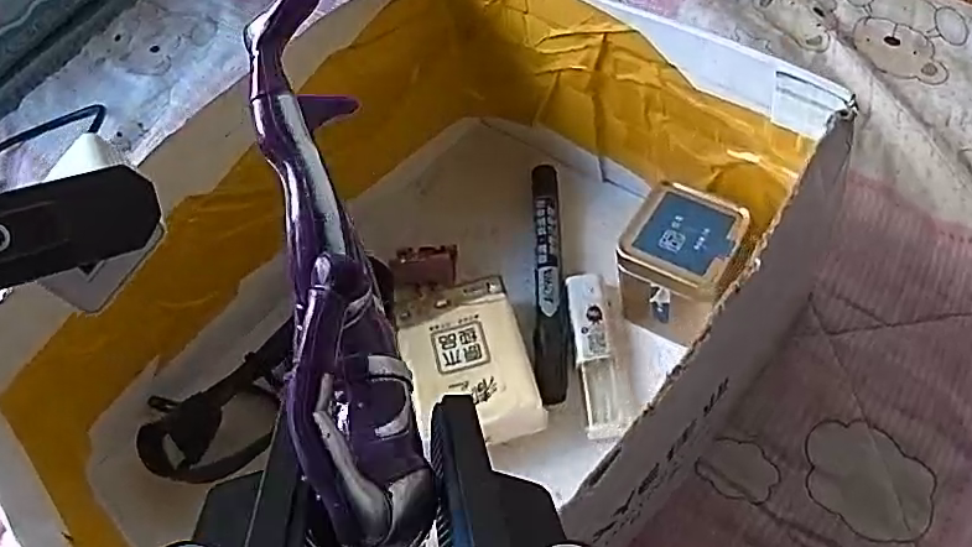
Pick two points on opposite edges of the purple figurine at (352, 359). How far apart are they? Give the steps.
Physical size ≈ 1.6 cm
Opposite edges: (291, 372), (398, 350)
Size in pixels = sqrt((398 - 291)^2 + (372 - 350)^2) = 109 px
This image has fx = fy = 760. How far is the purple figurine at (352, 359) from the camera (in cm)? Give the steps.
Distance from the camera = focal length * physical size / size in pixels = 760 * 1.6 / 109 = 11.2 cm
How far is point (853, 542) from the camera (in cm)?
23.6
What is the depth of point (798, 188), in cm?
21.0
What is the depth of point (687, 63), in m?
0.29
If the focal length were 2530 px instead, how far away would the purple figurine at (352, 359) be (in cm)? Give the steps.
Distance from the camera = focal length * physical size / size in pixels = 2530 * 1.6 / 109 = 37.1 cm
